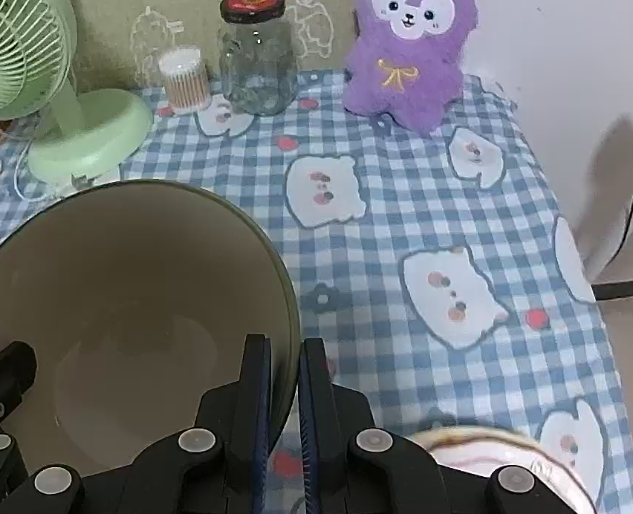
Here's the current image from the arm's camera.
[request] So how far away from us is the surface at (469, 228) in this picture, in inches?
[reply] 16.8
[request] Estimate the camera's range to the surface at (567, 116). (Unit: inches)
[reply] 25.4
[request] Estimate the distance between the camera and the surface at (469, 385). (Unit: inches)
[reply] 13.2
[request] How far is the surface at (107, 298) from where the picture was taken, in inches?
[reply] 6.5
